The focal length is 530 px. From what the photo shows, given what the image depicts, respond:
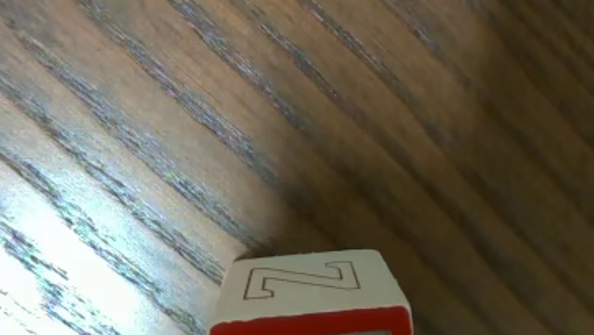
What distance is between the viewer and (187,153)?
10.3cm

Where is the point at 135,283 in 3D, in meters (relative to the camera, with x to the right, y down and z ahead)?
(-0.032, 0.023, 0.105)

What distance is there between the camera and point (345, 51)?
0.102 meters

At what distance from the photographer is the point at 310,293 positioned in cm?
8.6

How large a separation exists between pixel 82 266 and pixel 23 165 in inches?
0.87

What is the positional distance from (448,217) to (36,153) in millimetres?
80

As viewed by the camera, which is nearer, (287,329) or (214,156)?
(287,329)

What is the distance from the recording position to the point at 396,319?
78mm

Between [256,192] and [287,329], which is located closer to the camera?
[287,329]

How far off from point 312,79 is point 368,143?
0.053 ft

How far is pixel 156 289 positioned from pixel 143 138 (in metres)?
0.030

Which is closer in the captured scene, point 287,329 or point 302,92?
point 287,329

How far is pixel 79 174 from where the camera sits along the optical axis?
0.102 meters

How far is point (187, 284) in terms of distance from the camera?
0.347 ft

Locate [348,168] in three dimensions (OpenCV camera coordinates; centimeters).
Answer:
(1.0, 0.0, 10.4)

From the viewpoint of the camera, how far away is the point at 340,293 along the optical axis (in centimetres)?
8.5

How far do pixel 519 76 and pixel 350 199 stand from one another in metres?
0.040

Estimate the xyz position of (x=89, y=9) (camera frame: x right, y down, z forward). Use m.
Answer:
(-0.037, -0.028, 0.099)

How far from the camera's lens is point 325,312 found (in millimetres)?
78

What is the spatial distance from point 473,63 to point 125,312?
0.276ft

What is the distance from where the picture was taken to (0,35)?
0.099m
